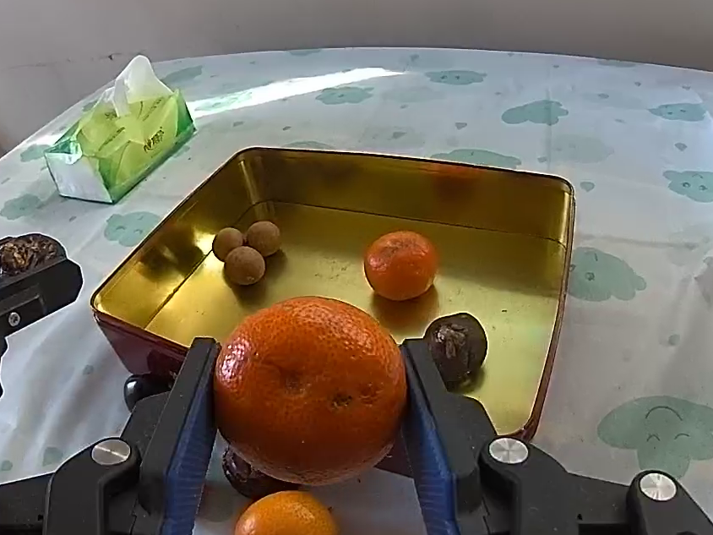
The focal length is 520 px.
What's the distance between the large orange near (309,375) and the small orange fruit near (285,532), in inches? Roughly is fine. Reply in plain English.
The large orange near (309,375) and the small orange fruit near (285,532) sit about 5 inches from each other.

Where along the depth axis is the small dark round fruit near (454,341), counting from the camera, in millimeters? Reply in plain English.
From where the picture was taken, the small dark round fruit near (454,341) is about 240 millimeters away.

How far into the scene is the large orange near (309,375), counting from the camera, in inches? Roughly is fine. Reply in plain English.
In this image, the depth of the large orange near (309,375) is roughly 4 inches.

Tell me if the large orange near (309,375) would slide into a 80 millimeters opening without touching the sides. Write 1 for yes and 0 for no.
1

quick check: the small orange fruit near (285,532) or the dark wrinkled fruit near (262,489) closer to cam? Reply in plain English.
Between the small orange fruit near (285,532) and the dark wrinkled fruit near (262,489), the lens is nearest to the small orange fruit.

